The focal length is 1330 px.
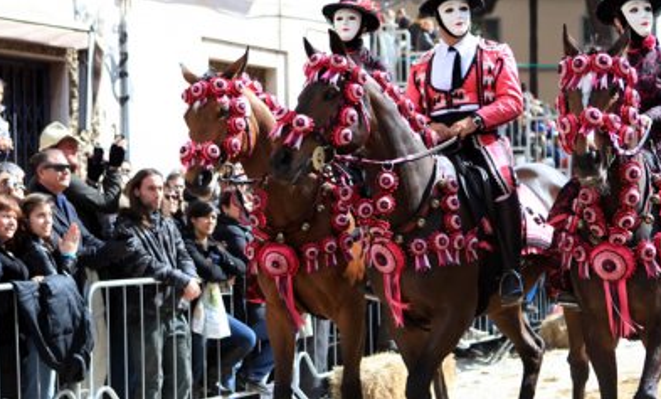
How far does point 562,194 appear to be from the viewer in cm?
715

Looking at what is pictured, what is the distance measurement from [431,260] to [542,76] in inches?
1329

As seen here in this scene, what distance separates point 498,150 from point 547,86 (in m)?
32.9

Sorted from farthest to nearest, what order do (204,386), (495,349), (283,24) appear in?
(283,24)
(495,349)
(204,386)

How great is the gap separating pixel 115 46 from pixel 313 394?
5.81 metres

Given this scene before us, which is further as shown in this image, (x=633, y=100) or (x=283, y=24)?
(x=283, y=24)

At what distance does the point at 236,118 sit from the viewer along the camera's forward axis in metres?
7.60

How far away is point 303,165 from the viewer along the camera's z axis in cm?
679

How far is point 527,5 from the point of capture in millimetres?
44149

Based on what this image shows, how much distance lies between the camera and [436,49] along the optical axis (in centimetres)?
798

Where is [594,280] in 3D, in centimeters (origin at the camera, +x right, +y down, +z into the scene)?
(133, 41, 666)

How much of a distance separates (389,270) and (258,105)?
1509 millimetres

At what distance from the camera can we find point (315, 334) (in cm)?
1074

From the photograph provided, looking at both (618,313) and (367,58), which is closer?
(618,313)

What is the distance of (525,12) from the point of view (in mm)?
44306

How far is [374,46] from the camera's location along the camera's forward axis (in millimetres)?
17531

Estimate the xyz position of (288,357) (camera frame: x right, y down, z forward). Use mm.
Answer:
(-247, 931, 7828)

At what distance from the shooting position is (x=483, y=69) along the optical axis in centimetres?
783

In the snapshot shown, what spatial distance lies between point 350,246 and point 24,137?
6.58 m

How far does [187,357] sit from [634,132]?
4.06 meters

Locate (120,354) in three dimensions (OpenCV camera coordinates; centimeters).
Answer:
(-142, 105, 907)

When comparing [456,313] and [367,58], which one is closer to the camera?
[456,313]

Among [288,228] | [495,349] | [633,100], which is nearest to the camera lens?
[633,100]
